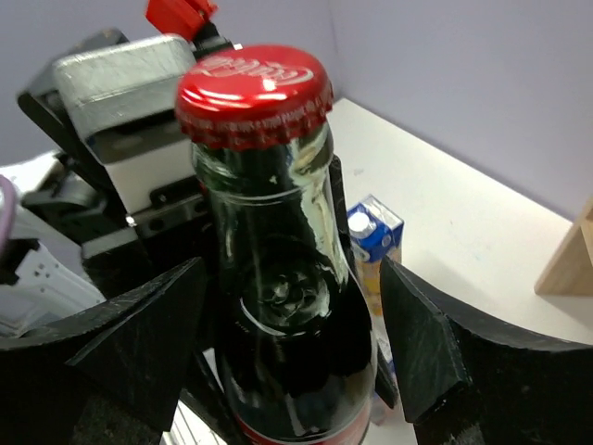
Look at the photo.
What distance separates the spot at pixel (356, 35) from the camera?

85.0 cm.

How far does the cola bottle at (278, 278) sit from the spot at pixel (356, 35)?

87.5 cm.

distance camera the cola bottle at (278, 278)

11.1 cm.

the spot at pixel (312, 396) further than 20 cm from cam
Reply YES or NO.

NO.

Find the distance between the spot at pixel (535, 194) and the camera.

70.1 cm.

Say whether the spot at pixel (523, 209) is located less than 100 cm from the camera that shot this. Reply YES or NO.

YES.

